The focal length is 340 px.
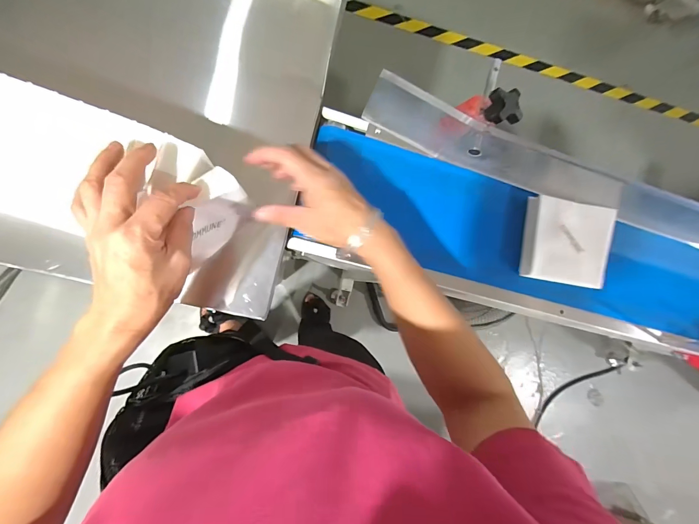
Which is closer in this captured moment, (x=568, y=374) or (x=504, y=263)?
(x=504, y=263)

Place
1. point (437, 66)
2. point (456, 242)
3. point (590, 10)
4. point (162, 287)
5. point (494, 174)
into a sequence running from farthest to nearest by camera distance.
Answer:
1. point (590, 10)
2. point (437, 66)
3. point (456, 242)
4. point (494, 174)
5. point (162, 287)

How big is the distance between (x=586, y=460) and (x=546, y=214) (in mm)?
1547

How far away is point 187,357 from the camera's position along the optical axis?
0.389 metres

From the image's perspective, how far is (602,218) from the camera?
49.0cm

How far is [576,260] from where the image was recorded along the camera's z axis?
1.618 ft

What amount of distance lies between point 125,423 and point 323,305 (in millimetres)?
946

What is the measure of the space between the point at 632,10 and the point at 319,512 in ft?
7.660

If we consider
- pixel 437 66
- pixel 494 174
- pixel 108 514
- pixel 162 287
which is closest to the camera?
pixel 108 514

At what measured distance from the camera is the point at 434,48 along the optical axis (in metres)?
1.392

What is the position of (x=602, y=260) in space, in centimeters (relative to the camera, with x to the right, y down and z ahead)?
(36.6, -0.3, 48.9)

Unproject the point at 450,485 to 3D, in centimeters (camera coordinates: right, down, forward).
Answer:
(5.3, 11.7, 17.7)

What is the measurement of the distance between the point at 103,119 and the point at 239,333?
98.0cm

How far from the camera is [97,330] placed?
26.1 centimetres

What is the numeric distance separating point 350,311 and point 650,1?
1.965m

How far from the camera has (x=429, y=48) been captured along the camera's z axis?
139.9cm

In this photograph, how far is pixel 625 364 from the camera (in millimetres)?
1479

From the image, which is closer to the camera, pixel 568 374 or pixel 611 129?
pixel 568 374

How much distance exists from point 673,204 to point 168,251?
1.065m

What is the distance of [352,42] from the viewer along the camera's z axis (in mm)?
1515

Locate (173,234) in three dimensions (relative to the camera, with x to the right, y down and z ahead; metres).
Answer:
(-0.154, -0.025, 0.296)

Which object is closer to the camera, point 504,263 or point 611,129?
point 504,263

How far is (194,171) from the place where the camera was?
0.317 m
